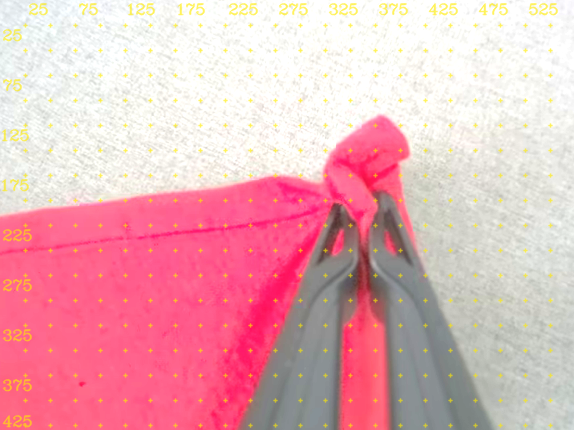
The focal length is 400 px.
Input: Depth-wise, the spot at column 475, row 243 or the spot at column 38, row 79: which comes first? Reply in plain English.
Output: Between the spot at column 38, row 79 and the spot at column 475, row 243, the nearer to the camera turns out to be the spot at column 475, row 243.
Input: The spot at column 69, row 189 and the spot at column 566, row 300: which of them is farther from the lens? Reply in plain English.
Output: Looking at the spot at column 69, row 189 and the spot at column 566, row 300, the one further back is the spot at column 69, row 189.
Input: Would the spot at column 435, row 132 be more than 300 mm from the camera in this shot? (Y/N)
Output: N
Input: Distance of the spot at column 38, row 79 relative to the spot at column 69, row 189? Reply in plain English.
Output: The real-world distance between the spot at column 69, row 189 and the spot at column 38, row 79 is approximately 62 mm.
